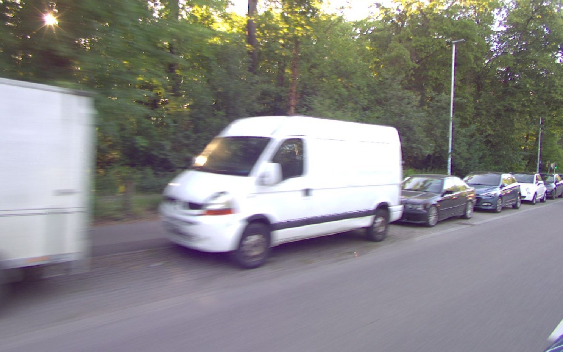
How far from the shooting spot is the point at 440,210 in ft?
35.6

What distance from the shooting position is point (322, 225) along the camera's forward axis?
688 cm

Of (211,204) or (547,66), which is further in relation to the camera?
(547,66)

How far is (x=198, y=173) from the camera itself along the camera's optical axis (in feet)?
20.6

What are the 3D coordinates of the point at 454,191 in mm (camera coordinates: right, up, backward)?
(4930, -414, -11344)

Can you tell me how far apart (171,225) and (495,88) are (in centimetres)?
3344

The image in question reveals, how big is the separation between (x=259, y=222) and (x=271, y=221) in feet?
1.27

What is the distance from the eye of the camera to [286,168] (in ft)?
21.7

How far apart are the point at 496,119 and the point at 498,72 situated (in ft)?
16.7

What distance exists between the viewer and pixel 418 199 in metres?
10.4

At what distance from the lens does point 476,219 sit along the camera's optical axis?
39.6ft

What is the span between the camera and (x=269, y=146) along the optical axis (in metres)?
6.01

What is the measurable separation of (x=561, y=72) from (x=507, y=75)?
3.37 metres

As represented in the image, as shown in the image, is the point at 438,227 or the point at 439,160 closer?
the point at 438,227

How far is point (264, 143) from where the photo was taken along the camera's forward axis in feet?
20.1

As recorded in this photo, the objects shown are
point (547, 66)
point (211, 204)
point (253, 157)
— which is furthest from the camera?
point (547, 66)

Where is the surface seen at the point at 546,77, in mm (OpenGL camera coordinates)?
(20108, 7273, -30506)

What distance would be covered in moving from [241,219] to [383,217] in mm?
3965

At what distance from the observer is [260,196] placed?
5.84 metres

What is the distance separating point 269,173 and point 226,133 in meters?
1.08

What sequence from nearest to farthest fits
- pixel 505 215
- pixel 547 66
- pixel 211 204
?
1. pixel 211 204
2. pixel 505 215
3. pixel 547 66

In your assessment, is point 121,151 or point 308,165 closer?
point 308,165

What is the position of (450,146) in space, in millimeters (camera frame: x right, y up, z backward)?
(9841, 1706, -23043)
